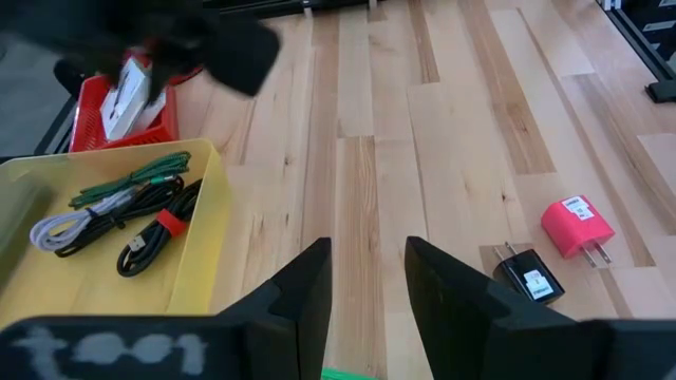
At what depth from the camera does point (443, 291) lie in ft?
0.25

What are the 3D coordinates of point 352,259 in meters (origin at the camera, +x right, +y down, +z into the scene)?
(0.011, 0.062, 0.321)

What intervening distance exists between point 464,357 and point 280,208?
311 millimetres

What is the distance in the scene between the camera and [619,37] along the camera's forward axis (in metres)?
0.43

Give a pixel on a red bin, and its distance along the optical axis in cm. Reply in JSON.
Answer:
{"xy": [97, 120], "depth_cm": 42.5}

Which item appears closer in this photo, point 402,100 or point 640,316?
point 640,316

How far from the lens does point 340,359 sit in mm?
274

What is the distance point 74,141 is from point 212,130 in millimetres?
153

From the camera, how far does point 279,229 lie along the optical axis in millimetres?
351

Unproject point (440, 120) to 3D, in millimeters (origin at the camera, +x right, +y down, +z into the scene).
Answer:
(118, -85, 400)

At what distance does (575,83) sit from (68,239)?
0.59m

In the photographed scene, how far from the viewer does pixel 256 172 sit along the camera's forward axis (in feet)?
1.30

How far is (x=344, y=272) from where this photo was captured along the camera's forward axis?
315 millimetres

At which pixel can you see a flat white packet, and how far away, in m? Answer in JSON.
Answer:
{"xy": [130, 88], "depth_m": 0.391}

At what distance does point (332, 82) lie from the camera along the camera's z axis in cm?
46.8

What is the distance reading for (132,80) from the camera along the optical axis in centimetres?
39.3

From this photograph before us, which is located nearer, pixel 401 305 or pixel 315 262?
pixel 315 262

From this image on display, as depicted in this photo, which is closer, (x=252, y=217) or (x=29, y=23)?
(x=29, y=23)

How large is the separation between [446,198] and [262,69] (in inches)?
8.42
